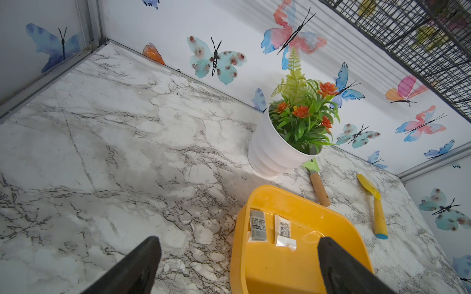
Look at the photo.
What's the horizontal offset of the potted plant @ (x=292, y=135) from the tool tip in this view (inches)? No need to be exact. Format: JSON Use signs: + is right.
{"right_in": 4}

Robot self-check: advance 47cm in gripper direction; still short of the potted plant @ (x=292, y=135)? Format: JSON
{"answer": false}

